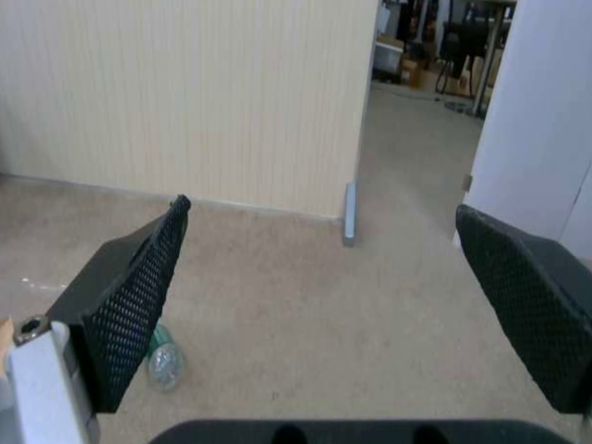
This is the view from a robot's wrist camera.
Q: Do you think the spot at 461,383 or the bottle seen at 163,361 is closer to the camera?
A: the bottle seen at 163,361
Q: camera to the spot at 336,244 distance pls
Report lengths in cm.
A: 101.1 cm
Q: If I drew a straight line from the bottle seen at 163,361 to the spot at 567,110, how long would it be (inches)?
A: 47.1 in
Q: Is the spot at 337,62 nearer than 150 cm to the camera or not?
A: yes
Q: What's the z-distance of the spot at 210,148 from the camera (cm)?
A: 105.9 cm
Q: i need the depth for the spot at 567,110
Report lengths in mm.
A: 929 mm
